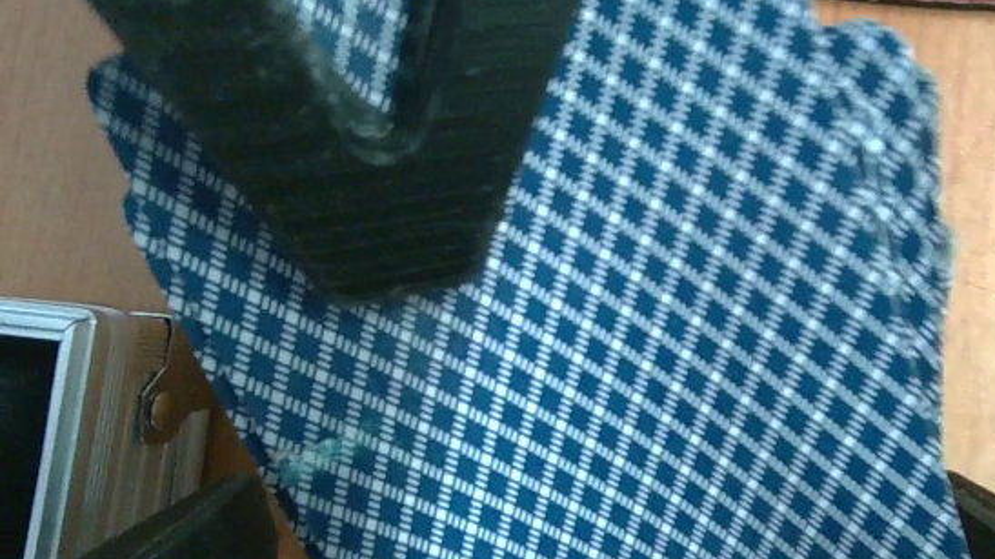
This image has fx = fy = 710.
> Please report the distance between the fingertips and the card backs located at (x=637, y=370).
3.5 centimetres
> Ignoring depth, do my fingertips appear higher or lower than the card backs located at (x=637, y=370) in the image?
lower
